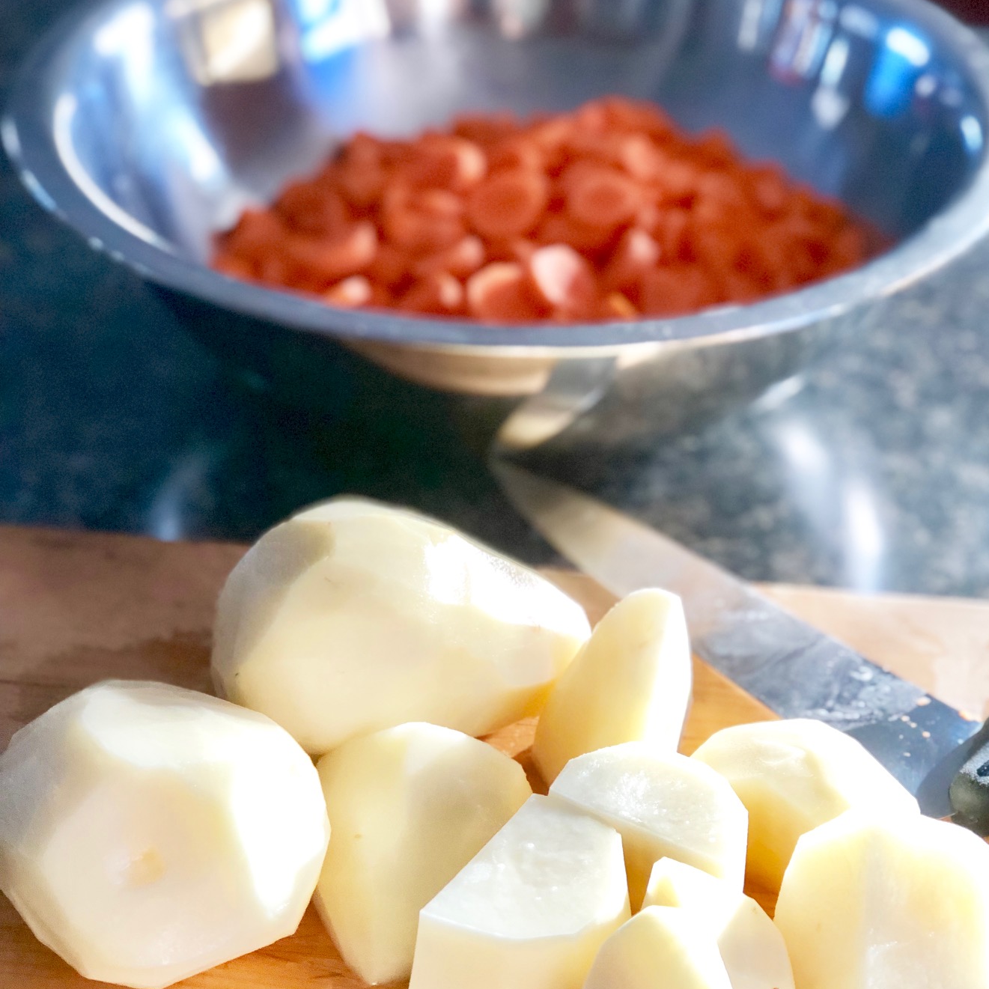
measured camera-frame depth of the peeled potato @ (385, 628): 0.533m
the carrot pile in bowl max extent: 0.220m
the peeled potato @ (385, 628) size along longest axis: 0.095m
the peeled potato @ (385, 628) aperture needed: 0.058m
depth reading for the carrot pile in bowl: 0.723m
